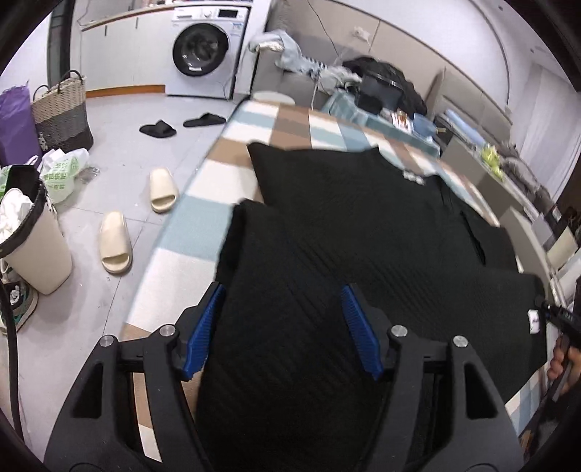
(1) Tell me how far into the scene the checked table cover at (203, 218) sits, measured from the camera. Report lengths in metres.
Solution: 0.190 metres
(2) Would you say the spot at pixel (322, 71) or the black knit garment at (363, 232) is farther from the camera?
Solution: The spot at pixel (322, 71)
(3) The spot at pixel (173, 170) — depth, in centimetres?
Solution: 103.9 centimetres
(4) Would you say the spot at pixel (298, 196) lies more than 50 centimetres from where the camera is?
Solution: No
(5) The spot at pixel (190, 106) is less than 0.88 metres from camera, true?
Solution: No
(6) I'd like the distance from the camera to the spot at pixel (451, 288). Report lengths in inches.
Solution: 7.5 inches
